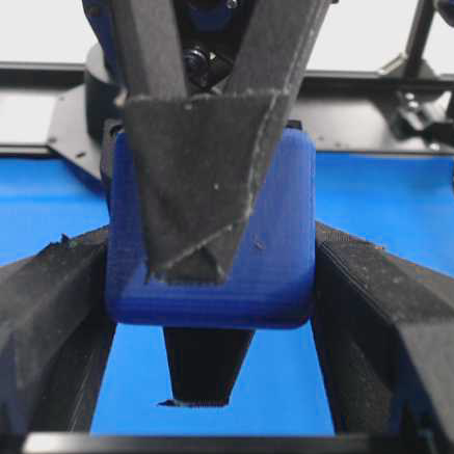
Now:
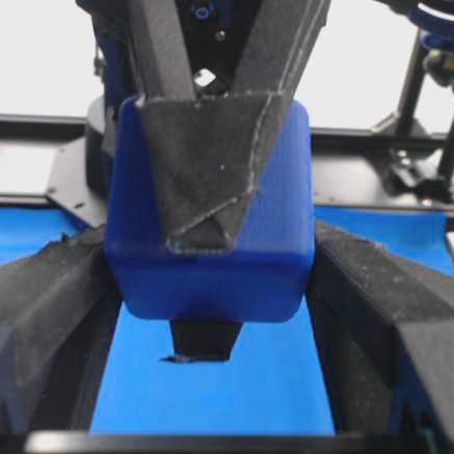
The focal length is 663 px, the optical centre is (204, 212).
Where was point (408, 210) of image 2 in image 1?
[416, 154]
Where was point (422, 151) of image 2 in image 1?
[430, 93]
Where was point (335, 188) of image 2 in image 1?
[341, 133]
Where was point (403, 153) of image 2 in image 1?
[411, 95]
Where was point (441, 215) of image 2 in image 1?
[449, 159]
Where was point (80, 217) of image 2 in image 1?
[82, 167]
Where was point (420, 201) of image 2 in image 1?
[428, 144]
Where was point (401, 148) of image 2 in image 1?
[409, 90]
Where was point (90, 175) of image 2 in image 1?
[91, 124]
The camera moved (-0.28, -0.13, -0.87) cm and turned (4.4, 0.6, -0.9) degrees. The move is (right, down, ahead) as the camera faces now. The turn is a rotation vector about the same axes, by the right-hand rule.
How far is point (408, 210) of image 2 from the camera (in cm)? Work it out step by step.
Same point in image 1: (416, 154)
Lens distortion: small
Corrected for the turn = (416, 154) rotated by (-4.4, -0.6, 0.9) degrees = (408, 208)
Shift in y = 208 - 210 = -2 px, too small to triangulate
Estimated depth ≈ 68.5 cm
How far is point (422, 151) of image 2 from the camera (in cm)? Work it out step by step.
Same point in image 1: (430, 93)
Lens distortion: small
Corrected for the turn = (430, 93) rotated by (-4.4, -0.6, 0.9) degrees = (421, 149)
Shift in y = 149 - 151 = -2 px, too small to triangulate
Estimated depth ≈ 78.5 cm
